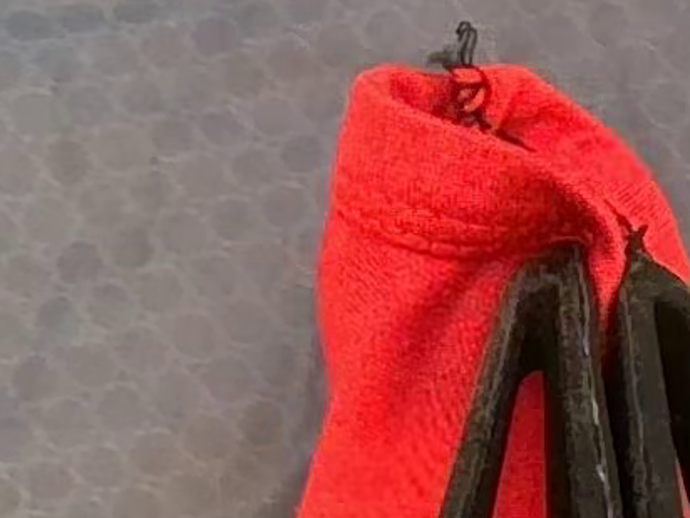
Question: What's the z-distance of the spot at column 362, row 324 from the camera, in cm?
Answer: 14.5 centimetres.

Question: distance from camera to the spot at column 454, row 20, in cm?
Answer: 17.7 centimetres.

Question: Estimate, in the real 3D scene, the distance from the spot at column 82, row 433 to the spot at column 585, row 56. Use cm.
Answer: 9.9 centimetres.

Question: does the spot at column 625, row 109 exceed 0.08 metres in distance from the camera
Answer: Yes.

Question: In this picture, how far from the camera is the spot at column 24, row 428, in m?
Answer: 0.171 metres.

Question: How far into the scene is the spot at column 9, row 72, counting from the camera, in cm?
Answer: 17.6 centimetres.

